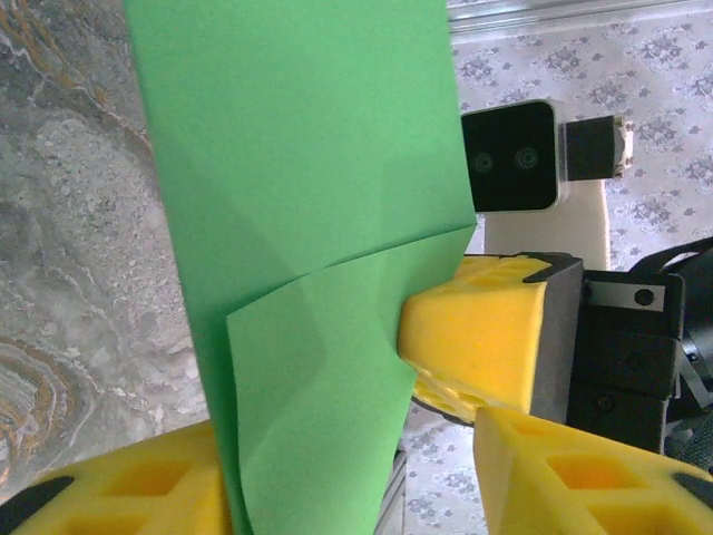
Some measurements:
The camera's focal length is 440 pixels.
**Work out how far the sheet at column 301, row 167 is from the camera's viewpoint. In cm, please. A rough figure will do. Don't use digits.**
eight centimetres

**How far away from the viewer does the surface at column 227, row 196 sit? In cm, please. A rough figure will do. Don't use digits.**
seven centimetres

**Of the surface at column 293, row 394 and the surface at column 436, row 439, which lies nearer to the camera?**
the surface at column 293, row 394

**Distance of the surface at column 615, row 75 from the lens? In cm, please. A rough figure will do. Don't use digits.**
sixty-one centimetres

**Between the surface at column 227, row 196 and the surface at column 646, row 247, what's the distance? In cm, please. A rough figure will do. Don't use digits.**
sixty-nine centimetres

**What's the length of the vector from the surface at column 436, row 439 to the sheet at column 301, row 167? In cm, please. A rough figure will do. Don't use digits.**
seventy-three centimetres

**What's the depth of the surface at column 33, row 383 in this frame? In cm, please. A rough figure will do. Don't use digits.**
seventeen centimetres

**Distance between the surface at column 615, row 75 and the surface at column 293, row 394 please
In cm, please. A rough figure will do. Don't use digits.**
seventy-two centimetres

